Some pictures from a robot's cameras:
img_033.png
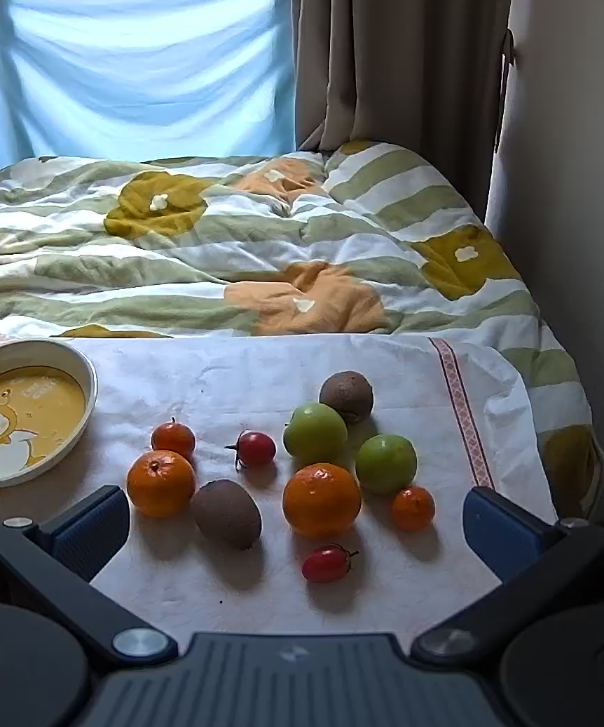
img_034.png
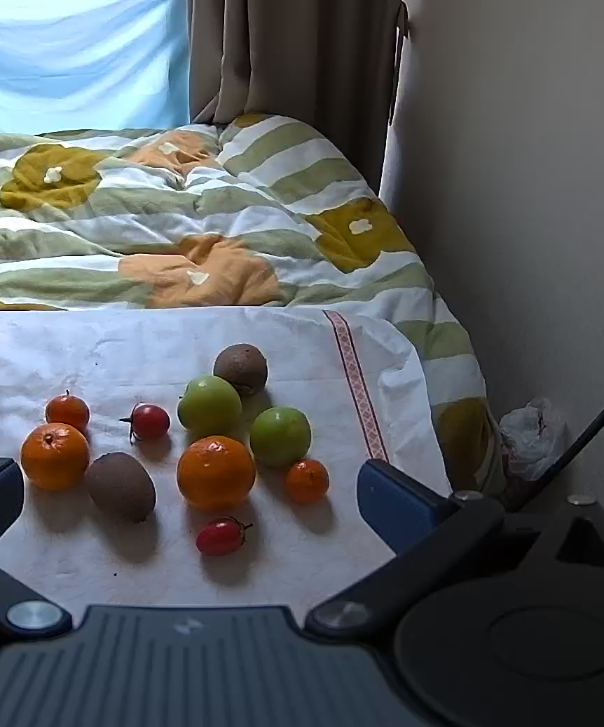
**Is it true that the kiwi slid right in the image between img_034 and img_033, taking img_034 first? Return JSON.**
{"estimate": "yes"}

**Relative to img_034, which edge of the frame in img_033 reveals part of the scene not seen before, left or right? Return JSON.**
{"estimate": "left"}

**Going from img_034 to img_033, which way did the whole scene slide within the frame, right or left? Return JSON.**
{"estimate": "right"}

